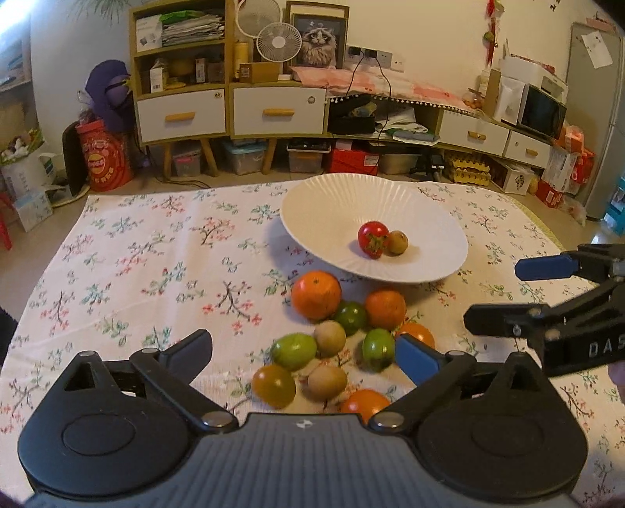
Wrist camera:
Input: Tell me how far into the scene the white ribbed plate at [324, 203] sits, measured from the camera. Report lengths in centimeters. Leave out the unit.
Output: 35.1
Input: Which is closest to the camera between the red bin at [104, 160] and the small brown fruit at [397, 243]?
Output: small brown fruit
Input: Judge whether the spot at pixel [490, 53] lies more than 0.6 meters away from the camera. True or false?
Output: true
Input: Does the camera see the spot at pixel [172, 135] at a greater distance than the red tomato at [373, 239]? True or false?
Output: true
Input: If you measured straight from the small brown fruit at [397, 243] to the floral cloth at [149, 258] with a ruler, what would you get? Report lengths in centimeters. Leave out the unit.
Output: 27.6
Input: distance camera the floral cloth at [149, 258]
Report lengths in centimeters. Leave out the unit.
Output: 29.4
